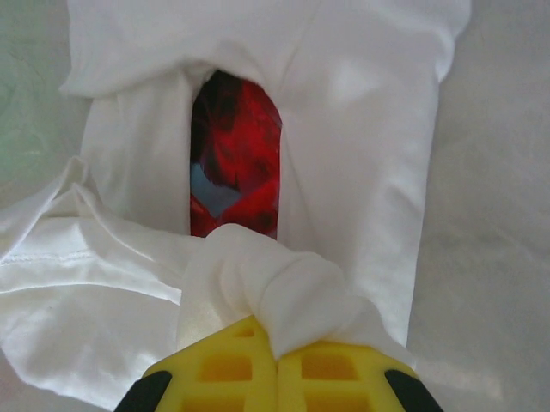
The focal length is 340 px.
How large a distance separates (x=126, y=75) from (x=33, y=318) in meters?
0.16

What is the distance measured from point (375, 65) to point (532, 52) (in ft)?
0.19

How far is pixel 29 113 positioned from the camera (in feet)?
0.96

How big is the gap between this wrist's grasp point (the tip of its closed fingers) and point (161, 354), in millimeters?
101

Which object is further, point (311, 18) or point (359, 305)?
point (311, 18)

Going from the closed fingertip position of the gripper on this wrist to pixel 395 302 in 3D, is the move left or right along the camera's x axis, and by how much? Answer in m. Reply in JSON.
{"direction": "right", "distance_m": 0.057}

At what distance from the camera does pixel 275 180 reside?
0.18 meters

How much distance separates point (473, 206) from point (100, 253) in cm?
16.9

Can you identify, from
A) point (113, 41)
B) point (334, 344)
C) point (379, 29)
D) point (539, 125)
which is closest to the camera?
point (334, 344)

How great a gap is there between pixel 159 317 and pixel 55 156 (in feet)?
0.65

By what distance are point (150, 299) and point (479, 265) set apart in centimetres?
15.5

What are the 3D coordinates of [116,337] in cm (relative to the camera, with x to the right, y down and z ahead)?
(-8.2, 6.9, 17.8)

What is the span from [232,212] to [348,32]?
0.11m

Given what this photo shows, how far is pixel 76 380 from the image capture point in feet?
0.61

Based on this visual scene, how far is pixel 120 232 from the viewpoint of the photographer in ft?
0.50

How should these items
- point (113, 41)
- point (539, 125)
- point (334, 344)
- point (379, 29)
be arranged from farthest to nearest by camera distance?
point (113, 41)
point (379, 29)
point (539, 125)
point (334, 344)

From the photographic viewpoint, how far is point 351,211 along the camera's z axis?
162 millimetres

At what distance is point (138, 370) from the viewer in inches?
6.81

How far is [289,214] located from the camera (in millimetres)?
183

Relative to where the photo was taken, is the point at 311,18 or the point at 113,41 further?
the point at 113,41

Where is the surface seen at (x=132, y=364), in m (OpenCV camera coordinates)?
(-0.072, 0.082, 0.174)

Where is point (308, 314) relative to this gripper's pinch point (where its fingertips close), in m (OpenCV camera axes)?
(0.007, -0.011, -0.016)

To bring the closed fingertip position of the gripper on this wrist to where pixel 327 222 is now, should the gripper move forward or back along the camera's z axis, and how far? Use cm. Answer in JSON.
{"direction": "forward", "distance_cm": 7.7}

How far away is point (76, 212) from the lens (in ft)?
0.54

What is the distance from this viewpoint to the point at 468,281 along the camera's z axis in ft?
0.48

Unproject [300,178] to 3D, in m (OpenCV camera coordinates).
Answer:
(0.015, -0.015, 0.174)

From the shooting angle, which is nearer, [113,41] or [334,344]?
[334,344]
